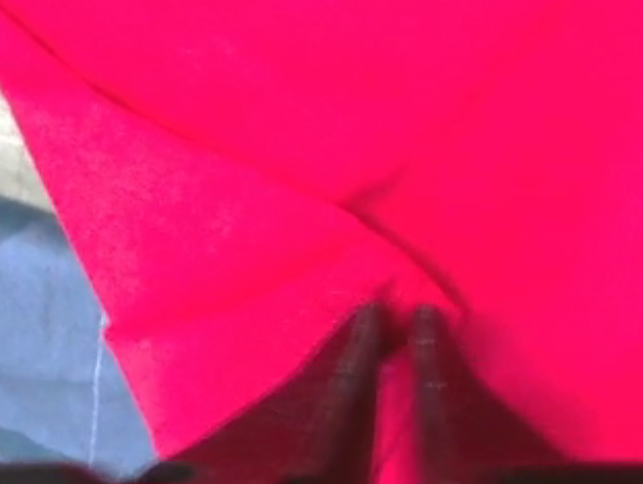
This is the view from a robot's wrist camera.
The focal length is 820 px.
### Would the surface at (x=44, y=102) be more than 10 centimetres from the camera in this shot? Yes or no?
yes

